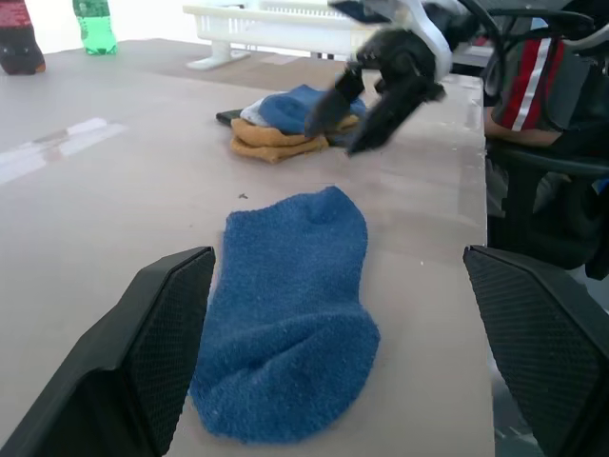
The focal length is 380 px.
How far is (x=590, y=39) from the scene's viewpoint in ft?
0.972

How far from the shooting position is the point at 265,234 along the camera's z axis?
0.775 ft

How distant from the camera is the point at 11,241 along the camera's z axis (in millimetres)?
231

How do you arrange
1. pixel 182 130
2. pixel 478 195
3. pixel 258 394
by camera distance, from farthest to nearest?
pixel 182 130 > pixel 478 195 > pixel 258 394

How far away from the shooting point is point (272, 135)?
34.9 centimetres

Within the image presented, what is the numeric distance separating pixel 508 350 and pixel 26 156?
1.315 feet

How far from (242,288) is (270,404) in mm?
70

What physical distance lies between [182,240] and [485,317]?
19.5 cm

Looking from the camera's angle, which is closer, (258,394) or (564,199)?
(258,394)

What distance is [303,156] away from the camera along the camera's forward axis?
1.154ft

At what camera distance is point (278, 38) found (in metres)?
0.544

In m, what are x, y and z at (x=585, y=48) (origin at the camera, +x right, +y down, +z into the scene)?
(0.230, -0.151, 0.305)

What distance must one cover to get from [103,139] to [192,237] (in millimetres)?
202

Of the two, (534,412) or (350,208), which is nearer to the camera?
(534,412)

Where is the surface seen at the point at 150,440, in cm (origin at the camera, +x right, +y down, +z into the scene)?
(-2.8, 3.7, 6.4)

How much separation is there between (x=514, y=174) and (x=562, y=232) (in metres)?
0.193

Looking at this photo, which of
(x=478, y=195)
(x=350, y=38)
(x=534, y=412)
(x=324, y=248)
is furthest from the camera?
(x=350, y=38)

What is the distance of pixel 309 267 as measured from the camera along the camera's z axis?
0.215 m

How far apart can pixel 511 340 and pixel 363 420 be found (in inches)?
3.41

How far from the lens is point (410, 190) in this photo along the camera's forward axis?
30.7cm

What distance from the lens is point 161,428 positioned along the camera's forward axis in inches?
2.65

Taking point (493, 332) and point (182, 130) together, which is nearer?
point (493, 332)

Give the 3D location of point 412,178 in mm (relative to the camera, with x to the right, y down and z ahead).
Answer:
(92, -45, 327)
